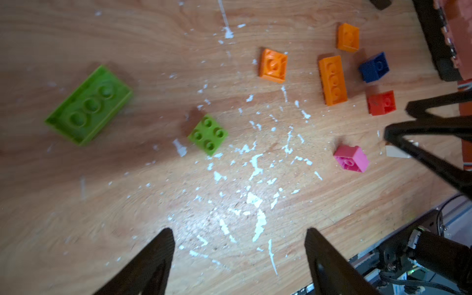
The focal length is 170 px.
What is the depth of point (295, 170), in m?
0.238
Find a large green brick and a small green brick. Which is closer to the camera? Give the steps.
Large green brick: pixel (89, 104), depth ≈ 15.0 cm
Small green brick: pixel (208, 134), depth ≈ 17.6 cm
Compare the depths: 15.0 < 17.6
Answer: large green brick
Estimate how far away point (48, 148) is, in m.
0.149
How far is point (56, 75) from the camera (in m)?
0.150
